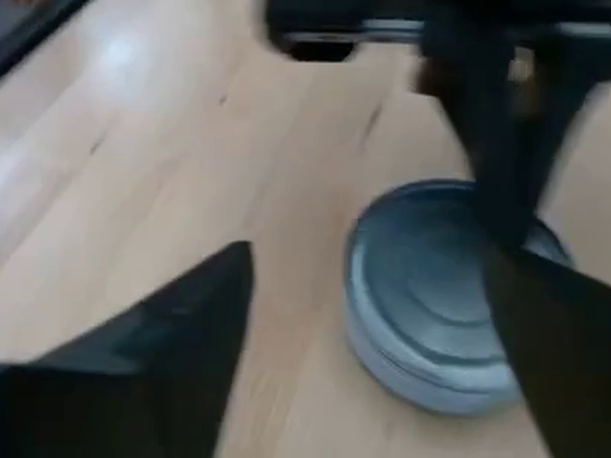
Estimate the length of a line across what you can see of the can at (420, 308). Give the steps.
Actual span ≈ 8.2 cm
Opposite edges: (394, 190), (444, 412)
Span in the image = √((444 - 394)² + (412 - 190)²) = 228 px
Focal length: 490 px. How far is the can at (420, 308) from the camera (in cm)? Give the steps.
Depth = focal length · actual span / span in the image = 490 · 8.2 / 228 = 17.6 cm
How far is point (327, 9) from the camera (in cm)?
15.9
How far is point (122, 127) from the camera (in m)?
0.28
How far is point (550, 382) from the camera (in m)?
0.08
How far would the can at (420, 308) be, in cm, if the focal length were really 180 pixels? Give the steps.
Depth = focal length · actual span / span in the image = 180 · 8.2 / 228 = 6.5 cm
